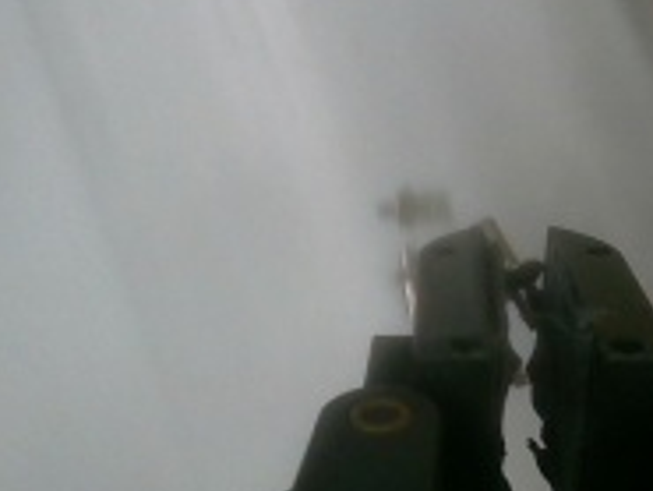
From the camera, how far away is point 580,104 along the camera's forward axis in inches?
7.65

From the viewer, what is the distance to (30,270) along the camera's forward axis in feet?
0.69

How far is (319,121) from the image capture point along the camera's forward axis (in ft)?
0.67

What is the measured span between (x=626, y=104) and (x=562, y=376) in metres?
0.13

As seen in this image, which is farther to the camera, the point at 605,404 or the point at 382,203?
the point at 382,203

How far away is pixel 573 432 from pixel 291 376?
128 millimetres

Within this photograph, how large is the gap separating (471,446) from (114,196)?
0.15 m

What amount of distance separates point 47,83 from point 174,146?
3.8 cm

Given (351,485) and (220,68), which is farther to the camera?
(220,68)

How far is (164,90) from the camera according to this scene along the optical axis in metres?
0.21

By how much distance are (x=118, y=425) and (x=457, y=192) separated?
0.346ft

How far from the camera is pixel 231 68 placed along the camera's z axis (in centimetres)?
20.9

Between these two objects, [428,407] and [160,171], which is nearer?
[428,407]

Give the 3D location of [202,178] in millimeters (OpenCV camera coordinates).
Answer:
(-31, -17, 207)

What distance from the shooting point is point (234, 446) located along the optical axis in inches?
7.87

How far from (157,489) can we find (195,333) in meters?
0.04

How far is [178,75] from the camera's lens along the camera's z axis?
0.21 m

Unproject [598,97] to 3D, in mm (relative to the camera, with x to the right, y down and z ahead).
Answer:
(71, -39, 194)

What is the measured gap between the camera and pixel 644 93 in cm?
19.2

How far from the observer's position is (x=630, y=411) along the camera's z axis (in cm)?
7.3

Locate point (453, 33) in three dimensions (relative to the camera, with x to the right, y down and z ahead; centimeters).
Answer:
(3.4, -5.6, 20.1)
